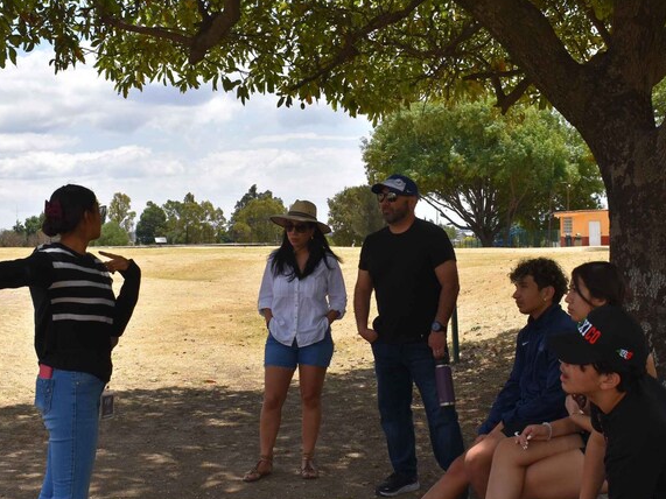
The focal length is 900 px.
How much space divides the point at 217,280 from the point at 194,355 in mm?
15686

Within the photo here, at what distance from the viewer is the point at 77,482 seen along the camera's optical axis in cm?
380

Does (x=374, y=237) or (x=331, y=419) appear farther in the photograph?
(x=331, y=419)

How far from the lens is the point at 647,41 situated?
6.36m

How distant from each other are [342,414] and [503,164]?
3761 centimetres

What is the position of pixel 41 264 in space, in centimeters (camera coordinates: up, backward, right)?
(-6, -369, -120)

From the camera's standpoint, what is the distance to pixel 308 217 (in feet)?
19.7

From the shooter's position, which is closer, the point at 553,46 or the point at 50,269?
the point at 50,269

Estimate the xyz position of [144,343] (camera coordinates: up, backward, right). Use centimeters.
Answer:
(-164, -1582, -331)

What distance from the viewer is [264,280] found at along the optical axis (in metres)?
6.24

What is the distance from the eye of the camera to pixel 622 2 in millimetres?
6593

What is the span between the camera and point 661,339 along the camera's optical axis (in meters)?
5.97

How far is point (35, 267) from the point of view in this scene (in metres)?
3.67

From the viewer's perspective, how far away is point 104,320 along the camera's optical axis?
3.88m

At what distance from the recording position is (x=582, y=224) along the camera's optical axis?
153 feet

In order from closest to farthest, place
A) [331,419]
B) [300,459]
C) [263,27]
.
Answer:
1. [300,459]
2. [331,419]
3. [263,27]

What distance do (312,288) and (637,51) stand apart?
9.28 ft

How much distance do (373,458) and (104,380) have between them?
3541 mm

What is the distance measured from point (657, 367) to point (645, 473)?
10.6ft

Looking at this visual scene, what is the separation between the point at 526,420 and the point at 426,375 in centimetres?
129

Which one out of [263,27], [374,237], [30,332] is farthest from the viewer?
[30,332]

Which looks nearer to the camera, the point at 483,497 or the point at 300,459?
the point at 483,497

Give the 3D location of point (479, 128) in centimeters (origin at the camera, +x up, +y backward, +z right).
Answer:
(611, -4563, 744)
